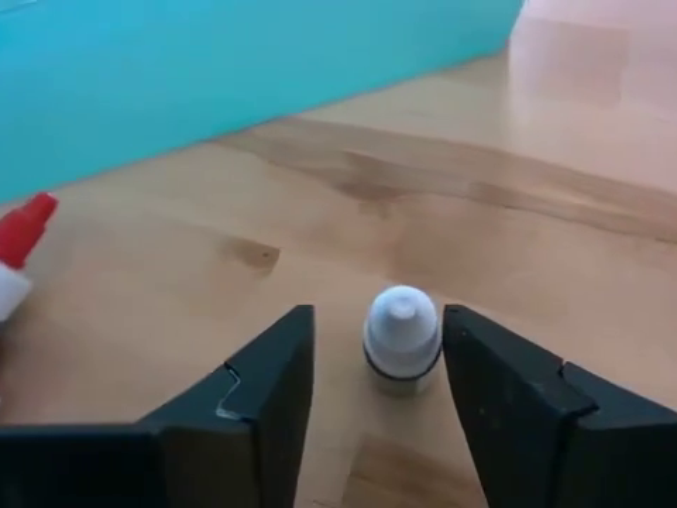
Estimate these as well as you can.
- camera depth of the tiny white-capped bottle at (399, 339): 11 cm
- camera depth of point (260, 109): 17 cm
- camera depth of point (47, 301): 15 cm
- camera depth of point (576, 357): 13 cm
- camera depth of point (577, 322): 13 cm
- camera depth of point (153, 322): 15 cm
